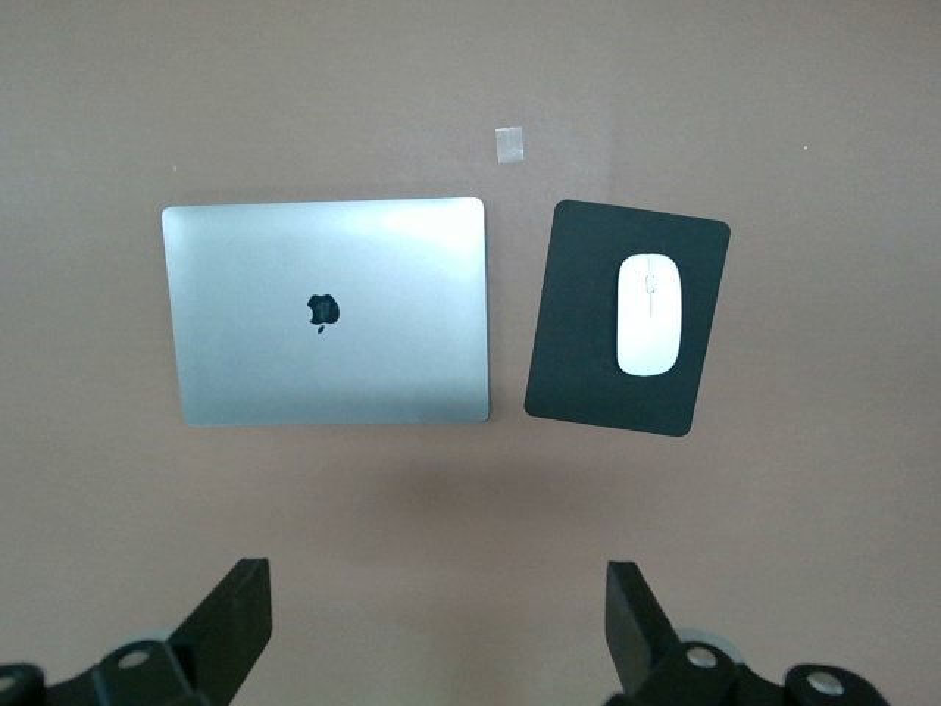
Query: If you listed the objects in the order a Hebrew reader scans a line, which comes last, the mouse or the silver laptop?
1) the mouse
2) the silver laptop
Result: 2) the silver laptop
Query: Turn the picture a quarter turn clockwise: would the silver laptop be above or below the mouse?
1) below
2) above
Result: 2) above
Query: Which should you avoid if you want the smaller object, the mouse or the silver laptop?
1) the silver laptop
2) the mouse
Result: 1) the silver laptop
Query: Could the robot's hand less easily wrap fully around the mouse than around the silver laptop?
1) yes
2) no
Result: 2) no
